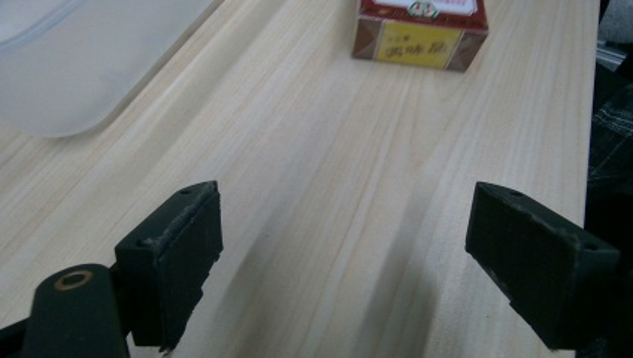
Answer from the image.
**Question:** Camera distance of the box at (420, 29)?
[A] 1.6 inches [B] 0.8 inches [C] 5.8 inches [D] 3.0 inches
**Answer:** [C] 5.8 inches

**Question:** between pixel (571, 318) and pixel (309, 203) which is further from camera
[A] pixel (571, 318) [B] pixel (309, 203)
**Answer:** [B] pixel (309, 203)

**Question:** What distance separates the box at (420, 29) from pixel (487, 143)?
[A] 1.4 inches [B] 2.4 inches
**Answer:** [B] 2.4 inches

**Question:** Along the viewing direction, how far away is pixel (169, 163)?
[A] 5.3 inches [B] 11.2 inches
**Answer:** [A] 5.3 inches

